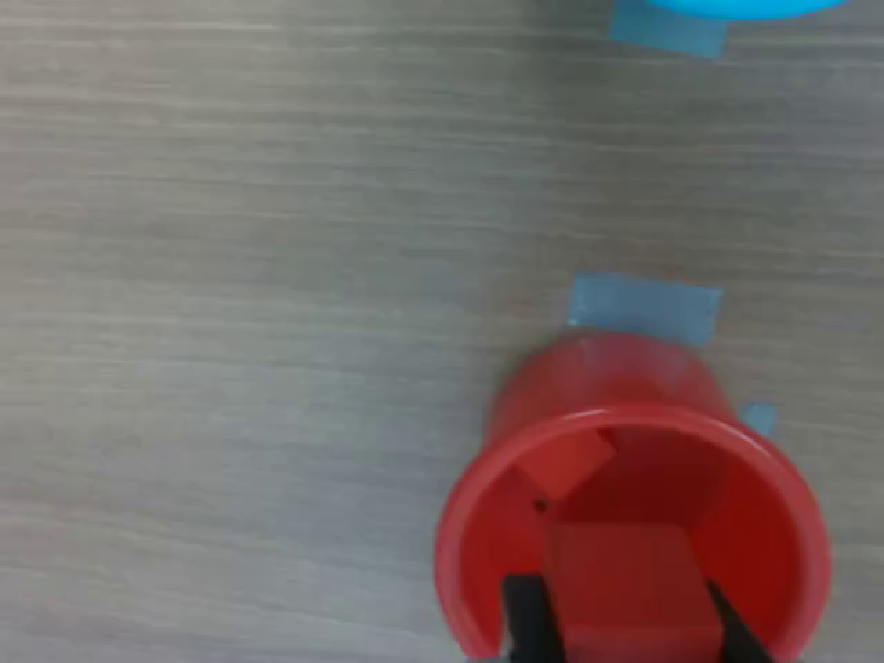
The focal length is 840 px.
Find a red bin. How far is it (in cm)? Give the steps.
Pixel: (602, 399)
Opposite edges: (452, 493), (813, 496)
Size in pixels = √((813 − 452)² + (496 − 493)²) = 361 px
Physical size ≈ 8.3 cm
Depth = focal length × physical size ÷ size in pixels = 840 × 8.3 ÷ 361 = 19.3 cm
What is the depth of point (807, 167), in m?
0.240
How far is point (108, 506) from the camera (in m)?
0.309
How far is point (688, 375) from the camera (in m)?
0.234
